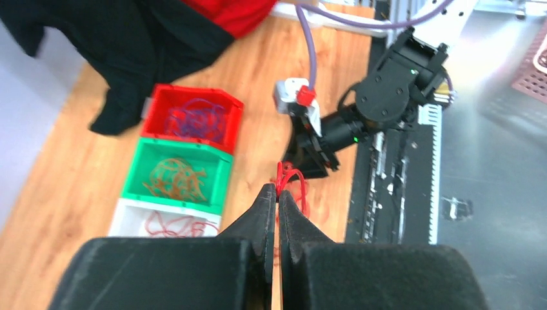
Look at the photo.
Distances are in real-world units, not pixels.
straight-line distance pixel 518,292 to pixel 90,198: 84.5 centimetres
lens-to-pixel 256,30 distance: 70.4 centimetres
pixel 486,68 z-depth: 62.4 centimetres
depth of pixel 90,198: 59.3 centimetres
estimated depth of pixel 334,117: 39.3 centimetres
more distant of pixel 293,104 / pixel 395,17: pixel 395,17
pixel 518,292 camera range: 48.2 centimetres
